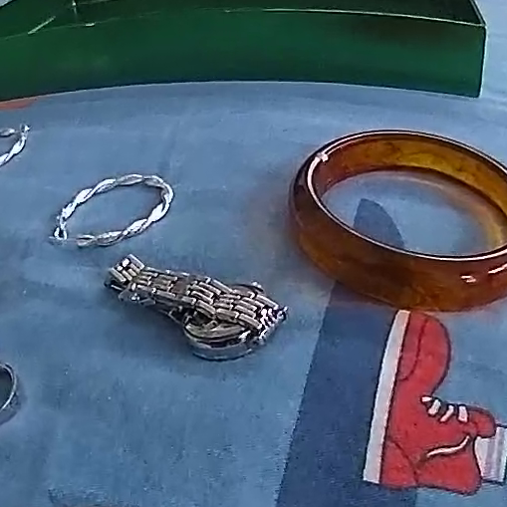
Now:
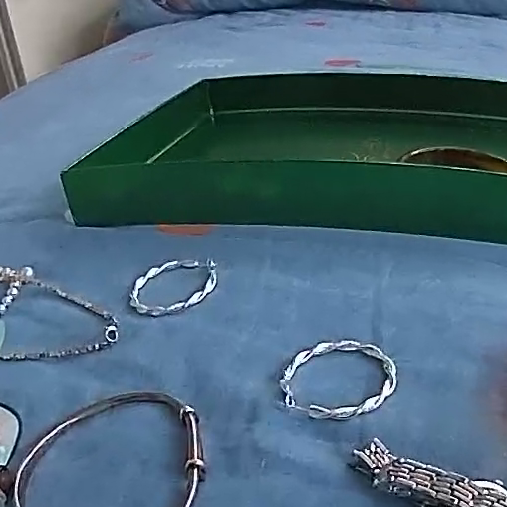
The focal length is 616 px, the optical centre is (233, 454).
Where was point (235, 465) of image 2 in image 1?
[1, 298]
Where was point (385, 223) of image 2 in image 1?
[202, 74]
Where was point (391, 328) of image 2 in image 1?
[180, 159]
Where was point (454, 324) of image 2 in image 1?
[246, 151]
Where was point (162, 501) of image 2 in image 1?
out of view
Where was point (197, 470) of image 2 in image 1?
out of view
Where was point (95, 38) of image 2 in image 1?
out of view
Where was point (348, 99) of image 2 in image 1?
out of view
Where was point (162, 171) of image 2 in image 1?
out of view
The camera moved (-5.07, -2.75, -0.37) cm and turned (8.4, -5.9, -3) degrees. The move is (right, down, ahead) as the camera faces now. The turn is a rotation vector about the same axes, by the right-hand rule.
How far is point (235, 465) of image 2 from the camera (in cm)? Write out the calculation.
Same point in image 1: (1, 298)
Lens distortion: too large to triangulate
Depth by eye ≈ 18.8 cm
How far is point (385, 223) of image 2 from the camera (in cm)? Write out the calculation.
Same point in image 1: (202, 74)
Lens distortion: too large to triangulate
Depth by eye ≈ 26.4 cm
